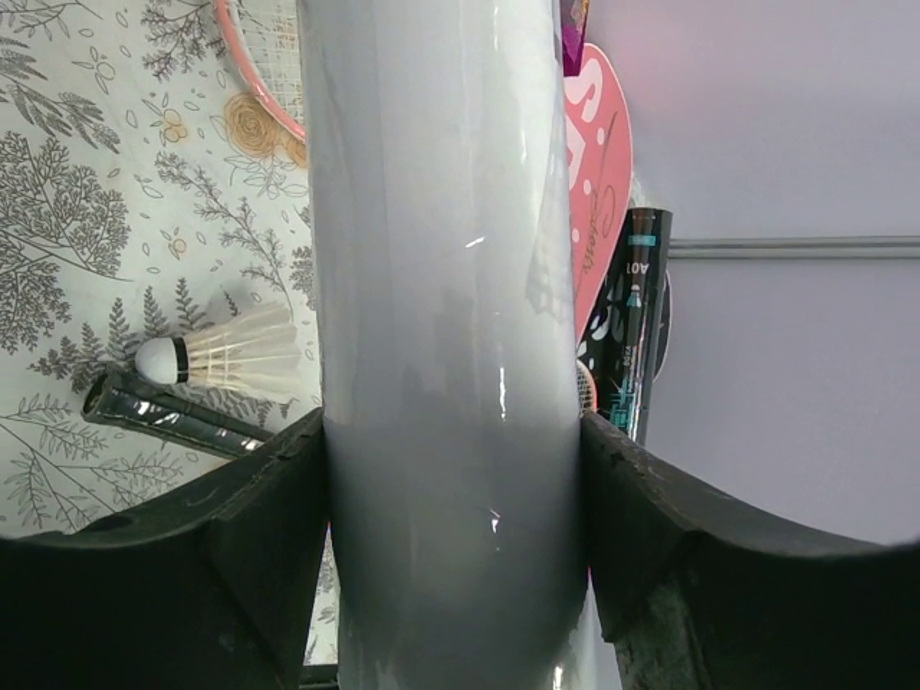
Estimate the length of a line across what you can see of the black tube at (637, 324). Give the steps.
Physical size ≈ 6.6 cm
Edge pixels: (609, 322), (658, 327)
Size in the image = √((658 − 609)² + (327 − 322)²) = 49 px
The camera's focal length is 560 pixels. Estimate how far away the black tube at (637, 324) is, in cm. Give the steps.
Depth = focal length × physical size ÷ size in the image = 560 × 6.6 ÷ 49 = 75.4 cm
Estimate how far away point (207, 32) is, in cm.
32.8
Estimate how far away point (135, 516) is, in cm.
7.8
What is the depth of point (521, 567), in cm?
11.3
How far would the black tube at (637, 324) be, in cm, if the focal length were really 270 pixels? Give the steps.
Depth = focal length × physical size ÷ size in the image = 270 × 6.6 ÷ 49 = 36.4 cm
